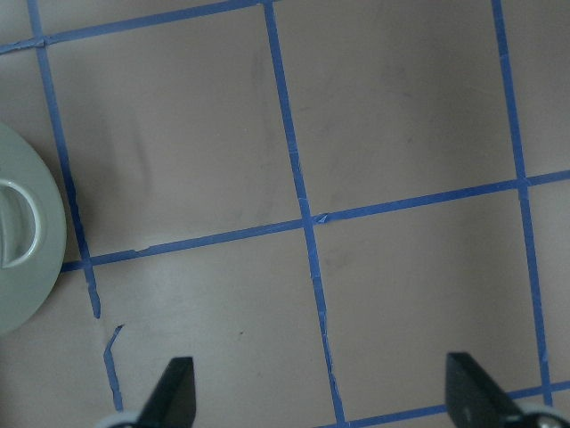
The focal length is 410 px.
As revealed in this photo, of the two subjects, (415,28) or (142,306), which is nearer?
(415,28)

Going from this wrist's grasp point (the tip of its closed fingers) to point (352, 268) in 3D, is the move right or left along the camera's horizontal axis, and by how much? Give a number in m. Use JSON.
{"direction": "right", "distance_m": 0.060}

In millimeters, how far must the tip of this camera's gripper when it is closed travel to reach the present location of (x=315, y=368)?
322

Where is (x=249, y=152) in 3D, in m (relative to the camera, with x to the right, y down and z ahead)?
(-0.038, -0.066, 0.437)

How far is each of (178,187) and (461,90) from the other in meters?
0.314

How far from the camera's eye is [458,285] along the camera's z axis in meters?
0.454

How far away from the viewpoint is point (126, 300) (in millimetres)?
452

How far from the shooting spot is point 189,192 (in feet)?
1.445

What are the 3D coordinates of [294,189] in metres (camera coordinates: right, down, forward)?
(0.009, -0.028, 0.441)

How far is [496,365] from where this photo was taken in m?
0.463

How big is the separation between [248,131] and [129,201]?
146 millimetres

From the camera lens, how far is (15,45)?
423 mm

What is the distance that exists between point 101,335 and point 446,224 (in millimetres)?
396

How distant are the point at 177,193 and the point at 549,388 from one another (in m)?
0.471

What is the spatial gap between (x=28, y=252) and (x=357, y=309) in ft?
1.049

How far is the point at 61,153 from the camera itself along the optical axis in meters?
0.435

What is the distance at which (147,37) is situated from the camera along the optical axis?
424 millimetres

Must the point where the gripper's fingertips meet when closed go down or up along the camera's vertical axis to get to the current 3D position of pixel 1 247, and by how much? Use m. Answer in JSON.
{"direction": "up", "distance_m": 0.033}

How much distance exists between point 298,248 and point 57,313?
0.274 meters

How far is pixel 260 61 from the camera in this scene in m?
0.427

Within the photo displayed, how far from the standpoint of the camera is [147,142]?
43.5cm

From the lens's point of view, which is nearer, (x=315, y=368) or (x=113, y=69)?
(x=113, y=69)

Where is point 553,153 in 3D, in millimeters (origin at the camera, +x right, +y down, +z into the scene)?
(285, -66, 440)

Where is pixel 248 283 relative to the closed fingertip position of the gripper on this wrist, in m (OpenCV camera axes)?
(-0.054, 0.016, 0.291)
